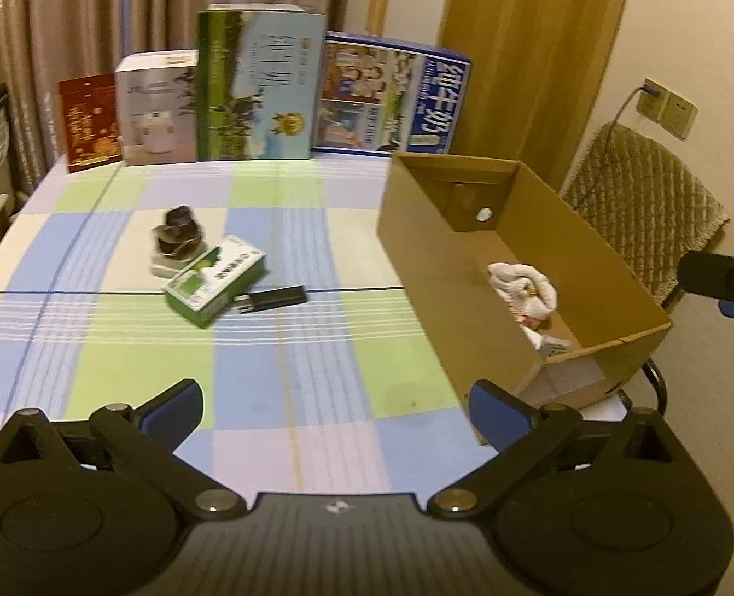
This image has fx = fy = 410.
(1) Say how far the checked tablecloth @ (x=292, y=374) is from the open cardboard box @ (x=457, y=276). Answer in inches.
Solution: 7 inches
(2) Which is nearer to us in this shot, the black pen-like stick @ (x=274, y=297) or the spot at (x=205, y=491)?
Solution: the spot at (x=205, y=491)
(3) Which is further off, the checked tablecloth @ (x=292, y=374) or the quilted cover @ (x=643, y=199)?
Solution: the quilted cover
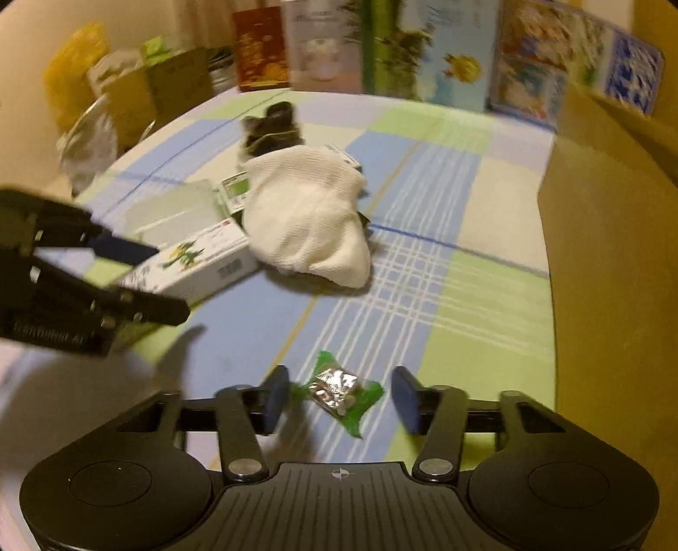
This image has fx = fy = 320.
(4) Say how far the carton @ (x=611, y=298) is from the spot at (x=95, y=351). Answer in inches.
Solution: 9 inches
(5) Which is nearer to us in this shot, the candy @ (x=339, y=392) or the spot at (x=294, y=173)?
Solution: the candy @ (x=339, y=392)
(6) Which is further off, the carton @ (x=611, y=298) or the spot at (x=446, y=281)?
Solution: the spot at (x=446, y=281)
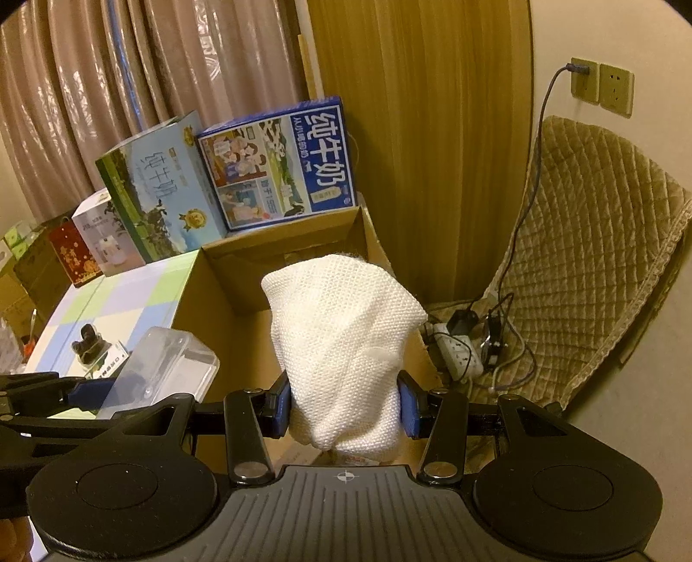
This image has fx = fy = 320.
(7) Say how far the power strip @ (x=461, y=354) is from the spot at (x=517, y=137). Answer in inches.
Solution: 22 inches
(8) Which is nearer to us in this shot, the power strip @ (x=461, y=354) or the quilted chair @ (x=597, y=259)?
Solution: the quilted chair
(9) Which is further off, the white woven cloth @ (x=341, y=332) or the spot at (x=517, y=137)?
Solution: the spot at (x=517, y=137)
